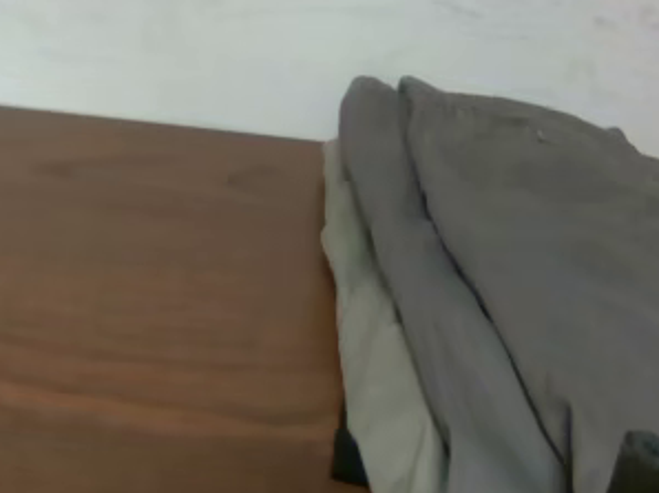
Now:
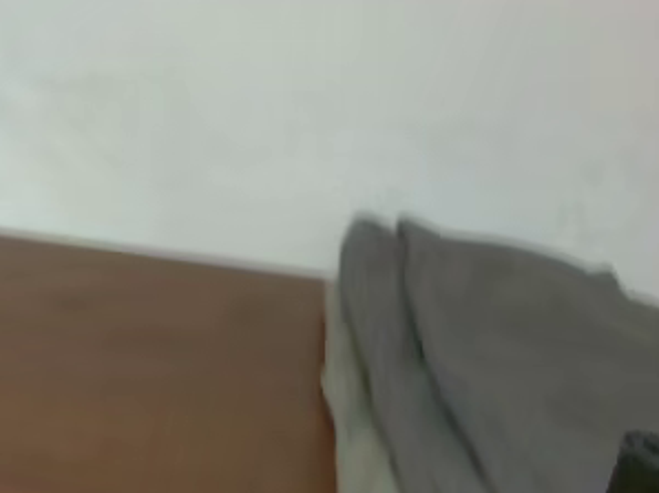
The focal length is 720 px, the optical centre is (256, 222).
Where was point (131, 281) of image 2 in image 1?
[123, 150]
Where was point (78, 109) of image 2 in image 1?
out of view
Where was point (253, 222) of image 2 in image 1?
[248, 87]
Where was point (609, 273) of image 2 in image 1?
[618, 131]
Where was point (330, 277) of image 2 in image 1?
[329, 137]
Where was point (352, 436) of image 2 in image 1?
[354, 291]
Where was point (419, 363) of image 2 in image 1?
[423, 217]
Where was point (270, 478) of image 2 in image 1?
[271, 334]
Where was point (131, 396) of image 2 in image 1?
[127, 260]
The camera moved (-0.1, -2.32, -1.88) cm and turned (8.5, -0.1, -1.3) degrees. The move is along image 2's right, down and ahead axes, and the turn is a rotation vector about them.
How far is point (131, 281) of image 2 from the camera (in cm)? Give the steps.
Same point in image 1: (123, 150)
Lens distortion: small
With the camera's turn undone = (123, 150) rotated by (-8.5, 0.1, 1.3) degrees = (125, 254)
Parallax in y = 254 - 281 = -27 px
Pixels from centre = 254 - 222 = 32 px
Depth = (focal length * move down - pixels from centre * move ahead) / parallax = (720 * (-2.32) - 32 * (-1.88)) / (-27) = (-1670.4 - (-60.16)) / (-27) = -1610.24 / (-27) = 59.6 cm
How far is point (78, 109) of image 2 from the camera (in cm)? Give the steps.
Same point in image 1: out of view, so can't triangulate
Depth by eye ~ 60.8 cm
